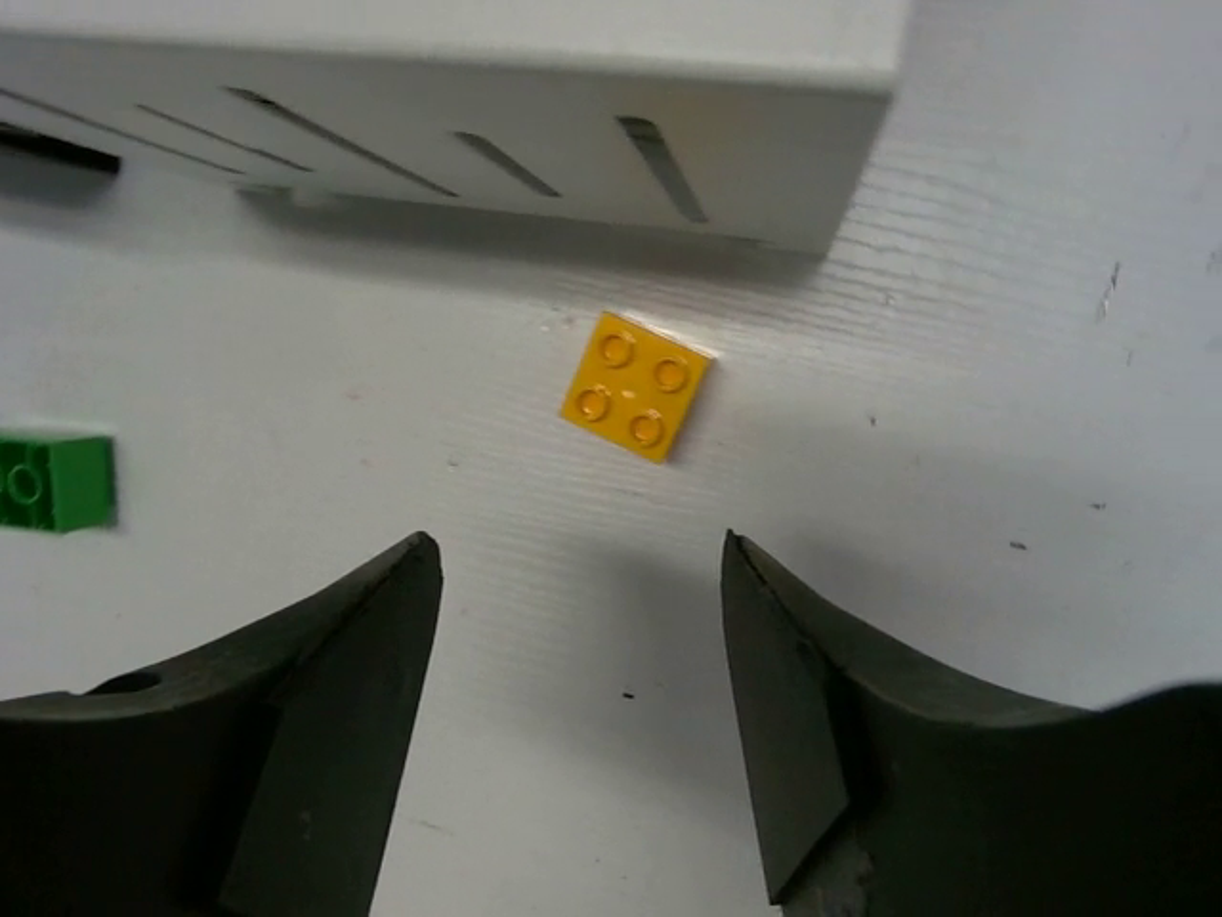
With an aperture of 3 in, is the gripper too narrow for the yellow lego at x=634, y=386? Answer in JSON.

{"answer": false}

The yellow lego at x=634, y=386 stays put; if you carried the green brick at x=58, y=478 there, would you move it right or left across the image? Answer in JSON.

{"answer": "right"}

